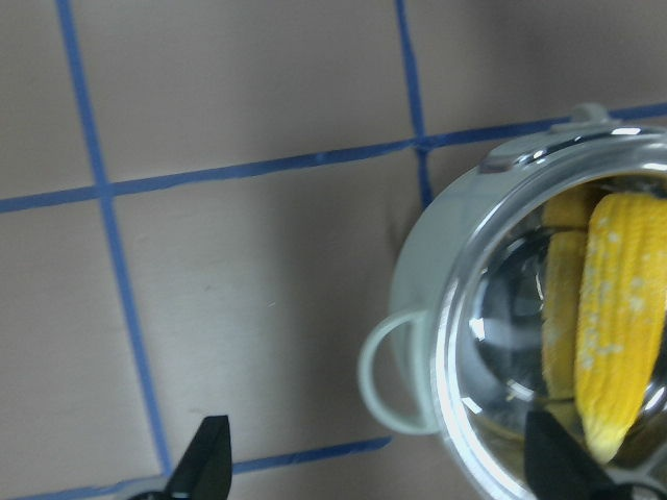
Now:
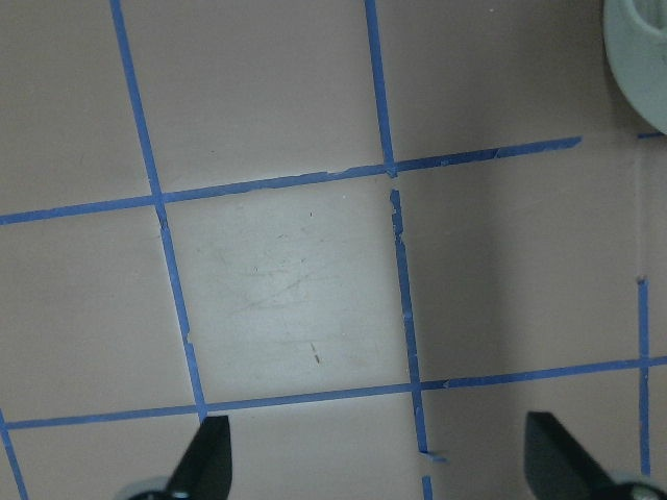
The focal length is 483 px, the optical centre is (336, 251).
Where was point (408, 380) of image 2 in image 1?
out of view
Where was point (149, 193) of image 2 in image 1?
out of view
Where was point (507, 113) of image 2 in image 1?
[299, 416]
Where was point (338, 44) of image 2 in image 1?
[91, 348]
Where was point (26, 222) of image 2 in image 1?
out of view
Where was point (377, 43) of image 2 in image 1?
[139, 346]
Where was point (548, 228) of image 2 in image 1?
out of view
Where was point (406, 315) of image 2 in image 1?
out of view
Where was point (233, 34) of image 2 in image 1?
out of view
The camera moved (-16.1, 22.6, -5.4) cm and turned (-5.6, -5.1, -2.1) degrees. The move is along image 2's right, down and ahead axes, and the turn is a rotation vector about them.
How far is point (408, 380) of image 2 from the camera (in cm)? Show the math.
In image 1: out of view, so can't triangulate
Estimated depth ≈ 52.3 cm
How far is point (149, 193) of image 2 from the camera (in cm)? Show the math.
In image 1: out of view, so can't triangulate
Estimated depth ≈ 49.2 cm
